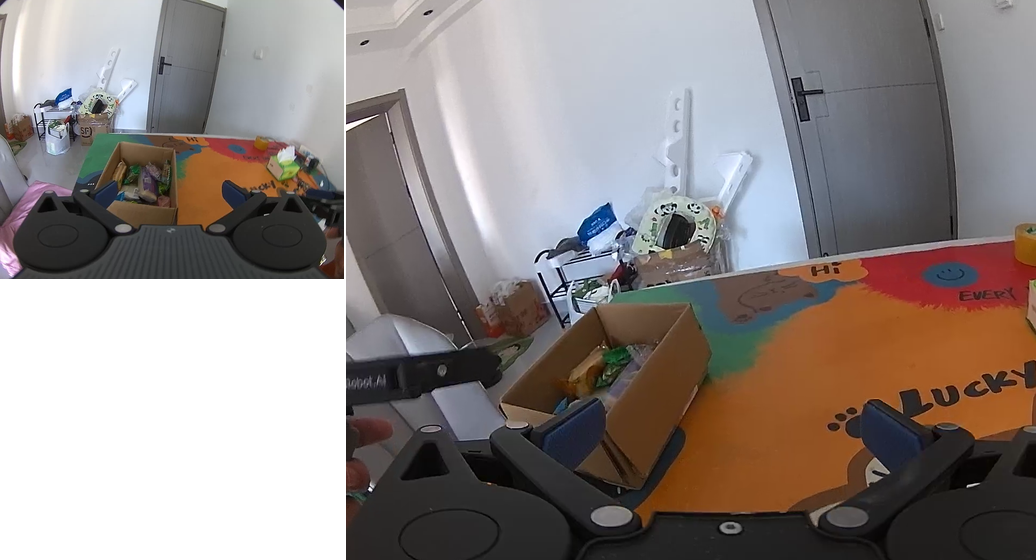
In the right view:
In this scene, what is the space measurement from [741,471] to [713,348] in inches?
8.88

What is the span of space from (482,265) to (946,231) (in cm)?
306.4

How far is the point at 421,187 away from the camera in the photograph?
2.305m

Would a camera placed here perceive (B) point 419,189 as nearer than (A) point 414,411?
No

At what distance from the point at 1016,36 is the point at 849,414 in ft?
4.249

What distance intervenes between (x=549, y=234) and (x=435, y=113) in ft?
4.282

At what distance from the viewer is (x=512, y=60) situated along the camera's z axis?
2019 mm

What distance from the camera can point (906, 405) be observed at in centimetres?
34.7

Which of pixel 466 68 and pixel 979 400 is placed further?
pixel 466 68

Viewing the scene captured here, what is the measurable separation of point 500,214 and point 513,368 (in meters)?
1.045

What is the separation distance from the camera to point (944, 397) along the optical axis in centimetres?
33.5

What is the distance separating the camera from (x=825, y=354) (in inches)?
18.38

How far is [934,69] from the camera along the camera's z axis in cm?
152.0

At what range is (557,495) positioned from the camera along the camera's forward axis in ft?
0.199

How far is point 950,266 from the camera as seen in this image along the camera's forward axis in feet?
1.833

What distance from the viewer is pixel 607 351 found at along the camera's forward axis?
484 millimetres

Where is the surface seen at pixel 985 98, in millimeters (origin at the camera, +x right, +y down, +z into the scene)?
(1120, -745, 1138)

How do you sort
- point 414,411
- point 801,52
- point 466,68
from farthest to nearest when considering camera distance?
1. point 466,68
2. point 801,52
3. point 414,411

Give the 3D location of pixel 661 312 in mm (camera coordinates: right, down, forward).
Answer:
(-36, 39, 486)

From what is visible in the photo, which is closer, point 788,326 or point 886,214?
point 788,326

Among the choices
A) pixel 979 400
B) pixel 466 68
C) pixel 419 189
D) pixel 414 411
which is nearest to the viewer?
pixel 979 400

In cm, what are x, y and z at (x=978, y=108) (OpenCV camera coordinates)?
(115.0, -73.9, 122.9)

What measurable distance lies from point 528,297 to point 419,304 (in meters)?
0.857
